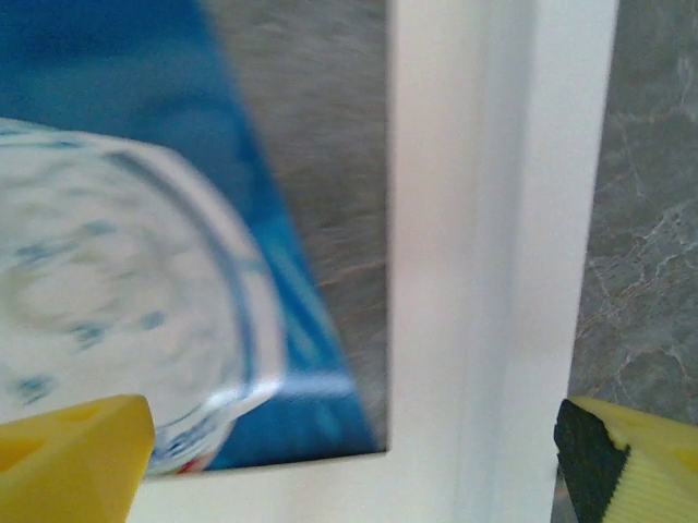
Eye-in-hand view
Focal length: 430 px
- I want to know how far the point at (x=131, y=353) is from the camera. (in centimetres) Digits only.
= 12.1
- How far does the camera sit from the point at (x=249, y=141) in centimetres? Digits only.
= 11.2
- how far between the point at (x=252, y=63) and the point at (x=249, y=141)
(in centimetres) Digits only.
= 1.9
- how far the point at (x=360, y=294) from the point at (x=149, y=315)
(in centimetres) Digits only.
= 6.0
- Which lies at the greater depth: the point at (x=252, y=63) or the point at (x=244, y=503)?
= point at (x=244, y=503)
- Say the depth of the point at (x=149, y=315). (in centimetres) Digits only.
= 11.9
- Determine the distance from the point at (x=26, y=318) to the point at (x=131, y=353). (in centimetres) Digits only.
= 2.8
